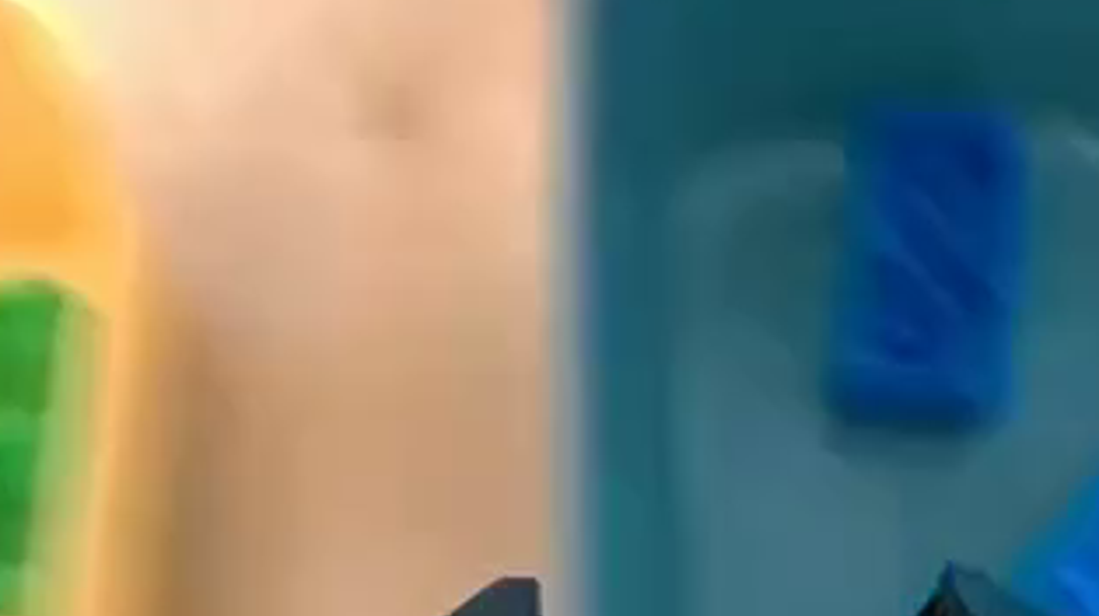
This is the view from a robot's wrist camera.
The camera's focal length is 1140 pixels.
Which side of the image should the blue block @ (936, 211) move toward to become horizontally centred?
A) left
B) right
A
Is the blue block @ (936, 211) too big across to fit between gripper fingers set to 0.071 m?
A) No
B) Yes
A
